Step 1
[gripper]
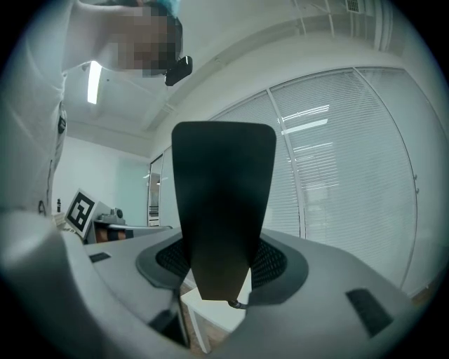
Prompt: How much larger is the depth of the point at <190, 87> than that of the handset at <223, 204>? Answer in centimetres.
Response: around 174.2 cm

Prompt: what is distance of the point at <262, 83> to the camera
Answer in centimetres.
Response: around 94.9 cm

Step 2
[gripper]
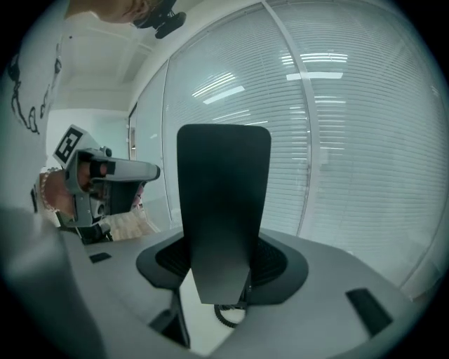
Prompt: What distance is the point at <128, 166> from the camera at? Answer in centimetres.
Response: around 11.7 cm

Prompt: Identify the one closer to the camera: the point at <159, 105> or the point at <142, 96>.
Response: the point at <159, 105>

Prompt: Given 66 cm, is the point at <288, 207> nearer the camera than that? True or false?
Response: true

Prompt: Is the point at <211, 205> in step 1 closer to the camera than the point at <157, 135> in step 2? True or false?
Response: true

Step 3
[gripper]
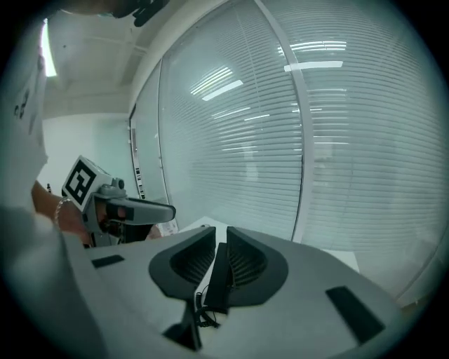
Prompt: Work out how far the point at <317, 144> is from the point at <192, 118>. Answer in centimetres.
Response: around 66.5 cm

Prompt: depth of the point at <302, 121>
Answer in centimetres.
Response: around 27.7 cm

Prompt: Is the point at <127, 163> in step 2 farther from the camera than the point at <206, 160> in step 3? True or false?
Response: false

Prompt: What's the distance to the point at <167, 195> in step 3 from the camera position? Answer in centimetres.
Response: around 99.8 cm

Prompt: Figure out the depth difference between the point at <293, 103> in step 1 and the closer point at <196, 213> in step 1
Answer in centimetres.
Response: around 68.9 cm

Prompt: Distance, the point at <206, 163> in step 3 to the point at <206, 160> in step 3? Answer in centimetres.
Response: around 1.7 cm

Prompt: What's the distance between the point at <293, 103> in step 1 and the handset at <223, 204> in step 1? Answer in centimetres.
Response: around 115.8 cm

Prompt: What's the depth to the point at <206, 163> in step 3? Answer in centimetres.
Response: around 61.4 cm

